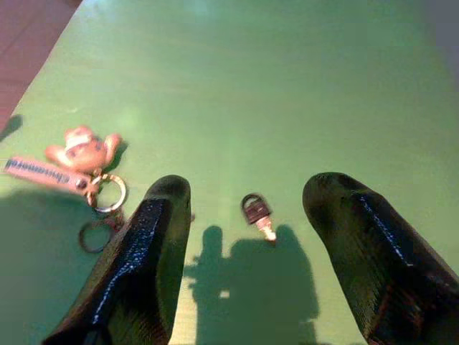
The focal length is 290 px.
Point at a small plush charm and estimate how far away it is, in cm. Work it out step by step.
Location: (84, 154)
Edge pixels: (77, 171), (88, 127)
Size in pixels = √((88 − 77)² + (171 − 127)²) = 45 px
Physical size ≈ 3.4 cm
Depth = focal length × physical size ÷ size in pixels = 290 × 3.4 ÷ 45 = 21.9 cm
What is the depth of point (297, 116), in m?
0.29
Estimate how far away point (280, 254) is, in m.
0.21
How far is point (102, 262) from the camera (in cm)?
6.2
